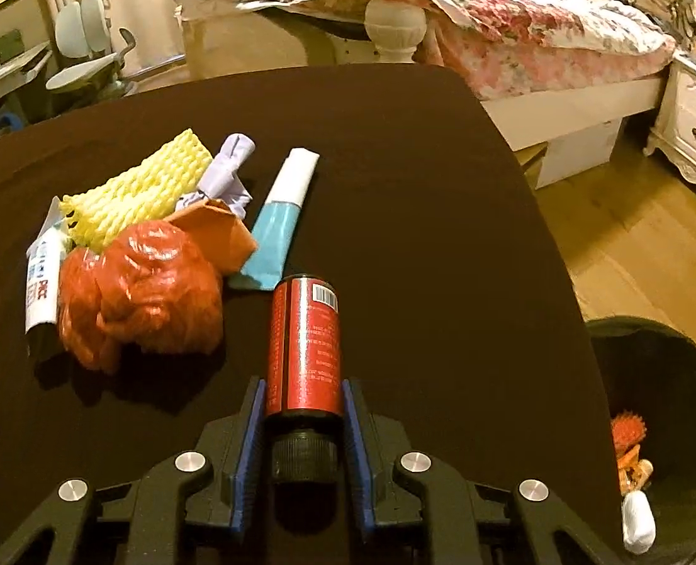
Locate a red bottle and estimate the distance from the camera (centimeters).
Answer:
(308, 344), 11.7 centimeters

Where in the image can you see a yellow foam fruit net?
(141,190)

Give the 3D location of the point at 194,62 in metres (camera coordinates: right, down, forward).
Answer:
(-0.794, -1.206, 1.739)

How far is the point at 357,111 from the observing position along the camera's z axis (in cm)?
26.9

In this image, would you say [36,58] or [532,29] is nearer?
[532,29]

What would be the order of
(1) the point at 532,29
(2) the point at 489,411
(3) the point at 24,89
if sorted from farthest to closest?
1. (3) the point at 24,89
2. (1) the point at 532,29
3. (2) the point at 489,411

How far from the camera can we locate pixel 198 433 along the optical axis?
4.78 inches

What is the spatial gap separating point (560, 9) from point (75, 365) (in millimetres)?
1075

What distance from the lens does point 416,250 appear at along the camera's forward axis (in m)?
0.173

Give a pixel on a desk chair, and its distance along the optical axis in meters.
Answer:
[90, 51], 1.621 meters

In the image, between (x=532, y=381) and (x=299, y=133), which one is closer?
(x=532, y=381)

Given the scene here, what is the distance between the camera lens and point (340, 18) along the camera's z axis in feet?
1.745

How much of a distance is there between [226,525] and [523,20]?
0.843 metres

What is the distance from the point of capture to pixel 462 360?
0.137 m

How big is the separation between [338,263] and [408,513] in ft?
0.386

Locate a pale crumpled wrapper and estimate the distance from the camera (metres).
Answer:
[226, 177], 0.186 metres

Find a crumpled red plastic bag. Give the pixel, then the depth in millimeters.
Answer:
(141, 297), 117 millimeters

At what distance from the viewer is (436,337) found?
143 mm

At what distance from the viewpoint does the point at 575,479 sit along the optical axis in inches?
4.05

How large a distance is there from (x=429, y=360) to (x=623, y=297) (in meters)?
1.052

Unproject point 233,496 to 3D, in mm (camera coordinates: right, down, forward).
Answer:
(-22, 43, 68)

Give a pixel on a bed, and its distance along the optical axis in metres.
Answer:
(493,26), 0.550 metres

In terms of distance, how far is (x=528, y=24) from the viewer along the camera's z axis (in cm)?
58.2
